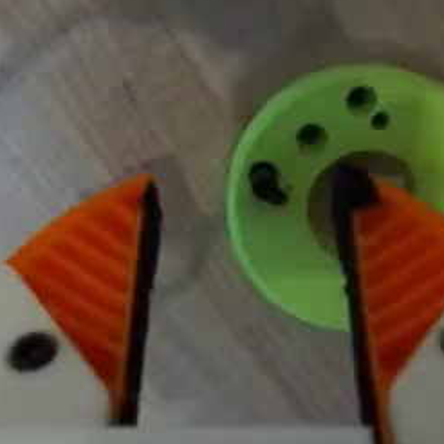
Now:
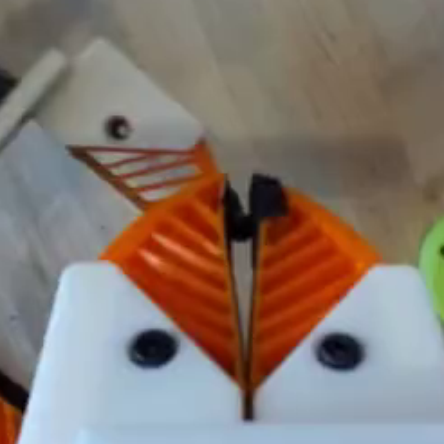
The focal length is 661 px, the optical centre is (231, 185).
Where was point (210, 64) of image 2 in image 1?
out of view
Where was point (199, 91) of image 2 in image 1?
out of view
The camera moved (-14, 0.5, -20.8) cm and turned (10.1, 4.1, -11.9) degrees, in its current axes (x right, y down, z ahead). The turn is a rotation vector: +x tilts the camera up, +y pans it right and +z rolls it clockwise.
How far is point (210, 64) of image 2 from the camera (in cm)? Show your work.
Same point in image 1: out of view, so can't triangulate
Depth ≈ 42.4 cm
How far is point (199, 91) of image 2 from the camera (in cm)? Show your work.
Same point in image 1: out of view, so can't triangulate
Depth ≈ 42.4 cm
